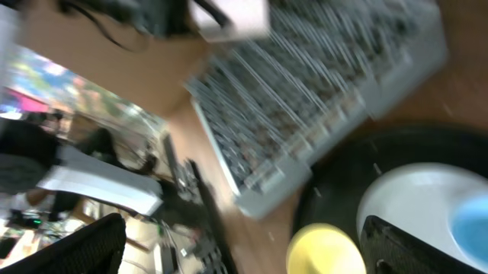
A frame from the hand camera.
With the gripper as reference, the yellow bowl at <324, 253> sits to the right.
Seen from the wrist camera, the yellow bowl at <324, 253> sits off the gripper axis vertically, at 28cm down.
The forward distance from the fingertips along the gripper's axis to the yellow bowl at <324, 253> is 23cm.
